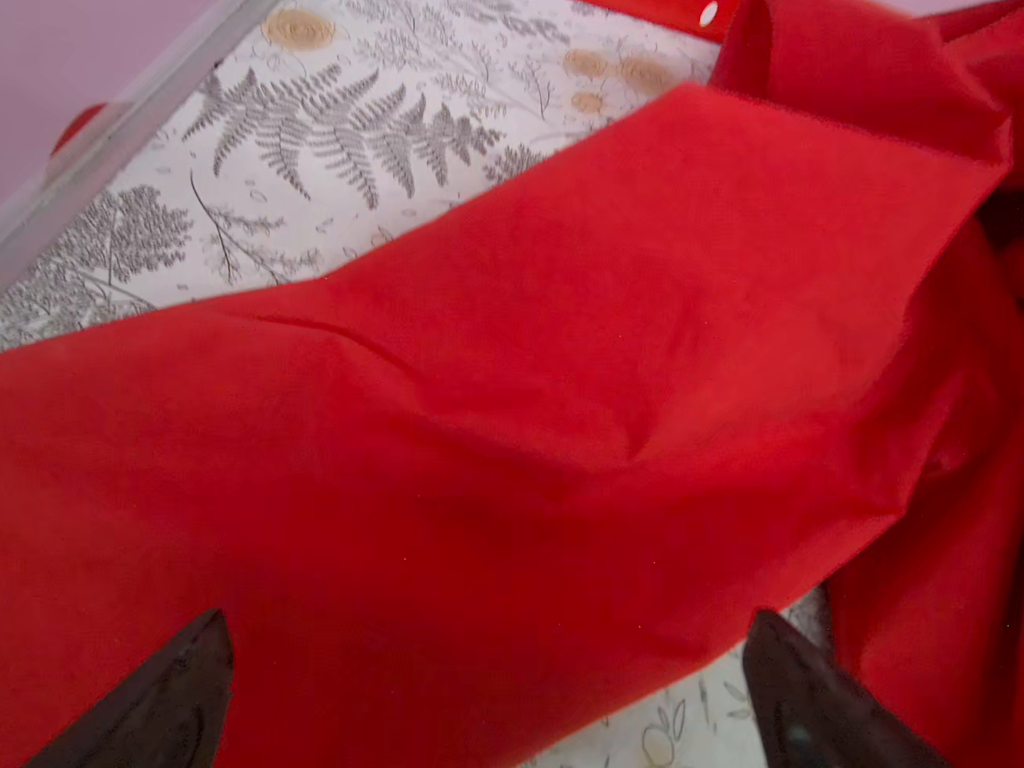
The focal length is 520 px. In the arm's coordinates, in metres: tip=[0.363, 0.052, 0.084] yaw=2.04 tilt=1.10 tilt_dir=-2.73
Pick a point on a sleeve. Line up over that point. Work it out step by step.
Sleeve: at (413, 455)
Spot straight below the gripper: (473, 658)
Gap right in the picture: about -0.020 m
Gap up in the picture: about 0.051 m
Picture right, in the arm's axes = (cos(yaw), sin(yaw)) = (cos(2.04), sin(2.04)) = (-0.452, 0.892)
Picture up, in the arm's axes = (-sin(yaw), cos(yaw)) = (-0.892, -0.452)
Move = gap right * picture right + gap up * picture up = -0.020 * (-0.452, 0.892) + 0.051 * (-0.892, -0.452) = (-0.036, -0.041) m
New position = tip + move = (0.363, 0.052) + (-0.036, -0.041) = (0.327, 0.011) m
Length of the move = sqrt((-0.036)^2 + (-0.041)^2) = 0.055 m
Lined up before moving (within 0.02 m)? 0.055 >= 0.02, so no
